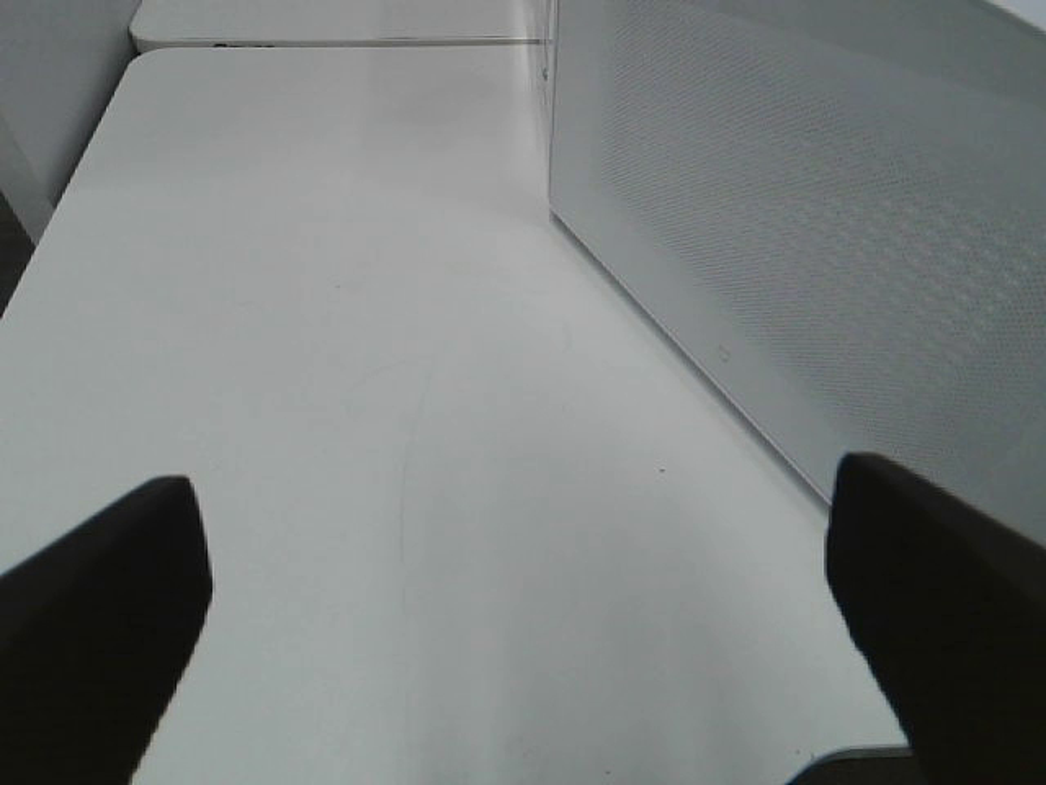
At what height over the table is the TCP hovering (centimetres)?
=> 23.2
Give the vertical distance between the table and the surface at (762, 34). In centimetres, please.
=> 18.4
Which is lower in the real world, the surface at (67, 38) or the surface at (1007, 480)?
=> surface at (67, 38)
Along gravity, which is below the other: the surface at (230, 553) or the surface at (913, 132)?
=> surface at (230, 553)
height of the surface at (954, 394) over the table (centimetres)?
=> 10.8
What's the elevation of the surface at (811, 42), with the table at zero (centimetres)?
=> 19.2
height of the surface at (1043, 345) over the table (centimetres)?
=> 14.9
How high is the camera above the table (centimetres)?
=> 34.5
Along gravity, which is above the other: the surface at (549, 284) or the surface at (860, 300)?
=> surface at (860, 300)
